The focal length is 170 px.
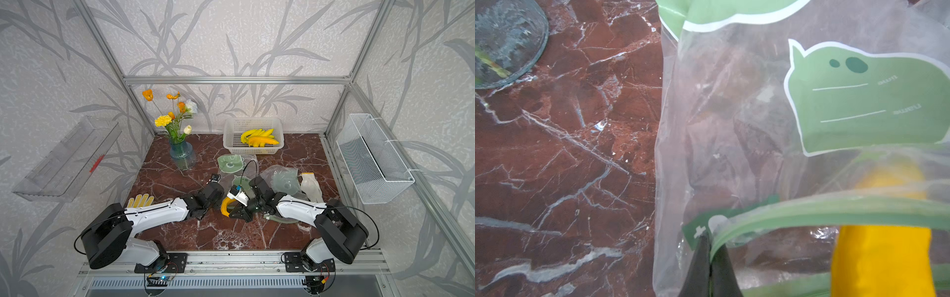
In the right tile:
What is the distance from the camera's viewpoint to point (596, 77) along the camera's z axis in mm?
185

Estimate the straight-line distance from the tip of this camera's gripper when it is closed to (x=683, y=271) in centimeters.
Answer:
6.4

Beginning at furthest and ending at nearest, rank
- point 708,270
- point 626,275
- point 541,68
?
point 541,68, point 626,275, point 708,270

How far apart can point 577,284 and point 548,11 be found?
0.292 metres

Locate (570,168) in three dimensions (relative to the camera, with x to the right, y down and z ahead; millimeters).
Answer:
(-138, 19, 163)

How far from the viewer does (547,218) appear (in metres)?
0.154

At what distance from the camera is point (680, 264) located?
13.6 cm

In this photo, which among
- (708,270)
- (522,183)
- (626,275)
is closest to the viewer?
(708,270)

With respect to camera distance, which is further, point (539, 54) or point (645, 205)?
point (539, 54)

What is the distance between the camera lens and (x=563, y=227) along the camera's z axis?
15.1 cm

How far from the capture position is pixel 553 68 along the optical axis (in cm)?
19.0

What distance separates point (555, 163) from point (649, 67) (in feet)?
0.432

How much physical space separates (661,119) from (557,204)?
12.2 cm

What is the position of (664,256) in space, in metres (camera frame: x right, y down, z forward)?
(-0.040, 0.087, 0.141)

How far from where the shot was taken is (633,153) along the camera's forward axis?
0.164 m

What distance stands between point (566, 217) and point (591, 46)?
17.6cm

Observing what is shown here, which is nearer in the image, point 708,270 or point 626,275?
point 708,270

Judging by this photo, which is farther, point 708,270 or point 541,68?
point 541,68

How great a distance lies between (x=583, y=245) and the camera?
0.147 meters

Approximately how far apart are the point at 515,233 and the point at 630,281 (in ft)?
0.383

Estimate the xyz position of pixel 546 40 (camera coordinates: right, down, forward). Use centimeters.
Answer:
(-19.5, -11.8, 19.6)

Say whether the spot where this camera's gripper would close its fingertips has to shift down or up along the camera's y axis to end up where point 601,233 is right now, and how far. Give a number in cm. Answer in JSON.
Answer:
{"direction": "down", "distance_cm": 2.2}

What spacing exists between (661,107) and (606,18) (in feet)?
0.445

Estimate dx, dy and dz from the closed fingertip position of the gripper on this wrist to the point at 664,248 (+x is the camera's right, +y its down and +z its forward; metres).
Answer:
(-0.041, 0.030, 0.047)

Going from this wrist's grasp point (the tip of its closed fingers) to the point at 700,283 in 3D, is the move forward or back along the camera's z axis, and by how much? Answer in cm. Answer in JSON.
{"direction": "back", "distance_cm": 3.3}

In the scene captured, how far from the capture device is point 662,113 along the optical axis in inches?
6.72

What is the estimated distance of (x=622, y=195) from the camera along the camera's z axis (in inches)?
6.10
